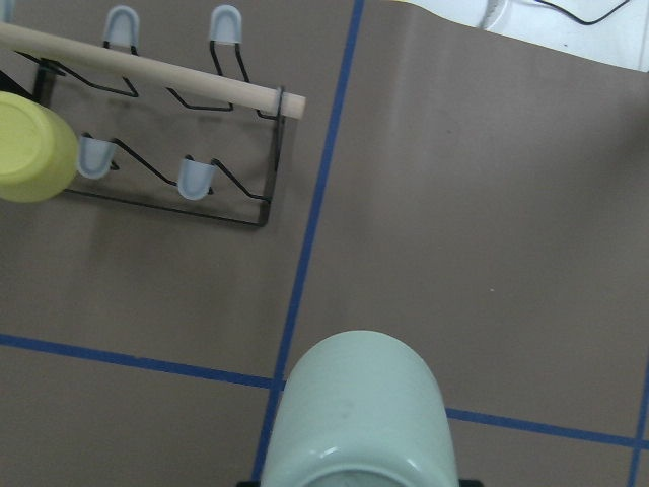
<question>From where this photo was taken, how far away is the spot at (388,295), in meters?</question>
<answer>approx. 0.475 m</answer>
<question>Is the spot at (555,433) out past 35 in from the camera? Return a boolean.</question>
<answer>false</answer>
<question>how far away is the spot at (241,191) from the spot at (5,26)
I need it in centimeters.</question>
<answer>approx. 22.6 cm</answer>
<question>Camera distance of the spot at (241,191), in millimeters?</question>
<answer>approx. 457 mm</answer>
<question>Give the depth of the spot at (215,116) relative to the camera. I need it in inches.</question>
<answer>approx. 18.0 in</answer>
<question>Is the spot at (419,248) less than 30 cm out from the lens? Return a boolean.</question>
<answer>false</answer>
